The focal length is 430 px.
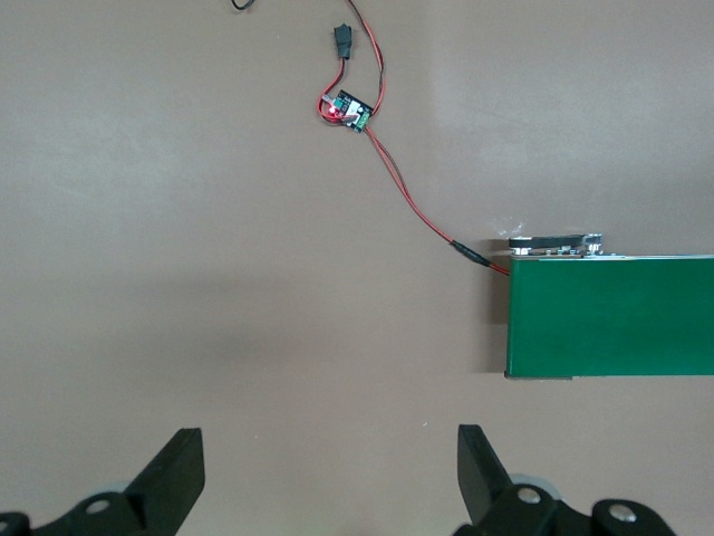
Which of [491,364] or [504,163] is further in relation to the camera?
[491,364]

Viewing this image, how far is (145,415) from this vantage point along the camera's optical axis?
2.120 feet

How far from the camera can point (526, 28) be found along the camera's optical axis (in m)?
0.535

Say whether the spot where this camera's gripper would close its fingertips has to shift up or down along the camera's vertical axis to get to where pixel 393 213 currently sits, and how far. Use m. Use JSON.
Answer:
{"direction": "up", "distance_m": 0.141}

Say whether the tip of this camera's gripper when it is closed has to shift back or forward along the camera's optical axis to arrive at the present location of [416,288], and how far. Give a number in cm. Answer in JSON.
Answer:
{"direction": "forward", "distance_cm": 43.4}

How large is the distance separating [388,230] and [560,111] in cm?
26.8

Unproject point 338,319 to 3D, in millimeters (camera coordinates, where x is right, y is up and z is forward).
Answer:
(-31, -66, 610)

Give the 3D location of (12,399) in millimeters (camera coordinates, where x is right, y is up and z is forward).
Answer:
(-525, -191, 648)

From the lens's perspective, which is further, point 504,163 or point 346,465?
point 346,465

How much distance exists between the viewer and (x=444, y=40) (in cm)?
54.1

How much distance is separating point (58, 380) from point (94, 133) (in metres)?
0.366

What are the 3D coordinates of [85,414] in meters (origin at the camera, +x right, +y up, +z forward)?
(-0.417, -0.215, 0.649)

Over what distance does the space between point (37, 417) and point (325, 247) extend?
51.5 centimetres

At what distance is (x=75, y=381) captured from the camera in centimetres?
64.0

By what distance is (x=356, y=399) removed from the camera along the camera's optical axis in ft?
2.067

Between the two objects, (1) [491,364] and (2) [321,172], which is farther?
(1) [491,364]

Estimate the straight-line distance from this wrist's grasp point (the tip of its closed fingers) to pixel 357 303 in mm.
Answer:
441

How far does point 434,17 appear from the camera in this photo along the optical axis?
1.760ft

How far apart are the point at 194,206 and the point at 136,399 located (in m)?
0.305

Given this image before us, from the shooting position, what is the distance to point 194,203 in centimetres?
58.8

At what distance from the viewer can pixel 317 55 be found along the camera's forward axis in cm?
54.9

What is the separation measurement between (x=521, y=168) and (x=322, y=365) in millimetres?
384

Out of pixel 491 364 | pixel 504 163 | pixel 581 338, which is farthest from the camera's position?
pixel 491 364

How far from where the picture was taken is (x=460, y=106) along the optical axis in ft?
1.821

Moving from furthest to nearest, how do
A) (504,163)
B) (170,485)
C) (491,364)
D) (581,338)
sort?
(491,364) → (504,163) → (581,338) → (170,485)

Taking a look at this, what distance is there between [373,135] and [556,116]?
0.237 m

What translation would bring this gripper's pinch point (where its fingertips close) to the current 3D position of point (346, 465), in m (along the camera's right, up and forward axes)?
(-0.011, -0.227, 0.485)
